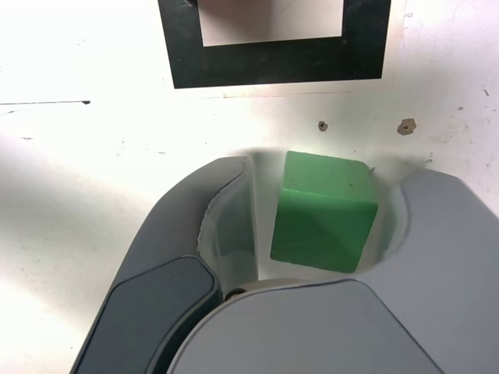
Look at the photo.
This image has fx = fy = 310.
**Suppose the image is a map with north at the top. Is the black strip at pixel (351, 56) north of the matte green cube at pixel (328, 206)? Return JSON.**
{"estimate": "yes"}

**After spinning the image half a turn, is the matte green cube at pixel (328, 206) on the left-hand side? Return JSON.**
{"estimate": "yes"}

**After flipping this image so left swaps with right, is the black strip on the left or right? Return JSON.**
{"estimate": "left"}

